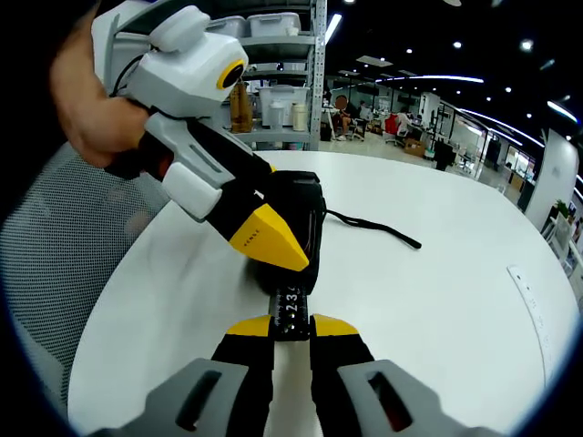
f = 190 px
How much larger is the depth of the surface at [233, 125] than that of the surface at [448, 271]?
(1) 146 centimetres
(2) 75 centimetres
(2)
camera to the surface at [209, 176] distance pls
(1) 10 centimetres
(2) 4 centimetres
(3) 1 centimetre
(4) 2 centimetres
(1)
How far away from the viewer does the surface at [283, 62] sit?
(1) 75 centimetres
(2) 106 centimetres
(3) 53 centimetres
(2)
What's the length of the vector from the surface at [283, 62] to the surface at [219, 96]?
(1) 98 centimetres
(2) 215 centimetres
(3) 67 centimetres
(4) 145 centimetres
(4)
